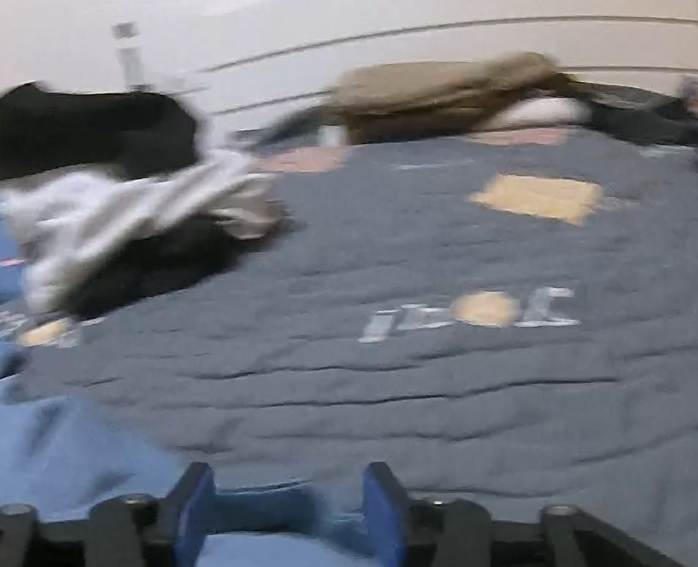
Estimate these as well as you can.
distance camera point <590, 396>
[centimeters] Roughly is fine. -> About 39 cm
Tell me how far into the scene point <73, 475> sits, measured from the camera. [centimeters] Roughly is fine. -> About 29 cm
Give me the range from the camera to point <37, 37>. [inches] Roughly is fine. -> About 76 in
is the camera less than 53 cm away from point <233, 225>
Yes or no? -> No
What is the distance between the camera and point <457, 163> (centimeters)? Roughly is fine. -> About 111 cm
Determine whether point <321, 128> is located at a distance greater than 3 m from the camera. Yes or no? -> No
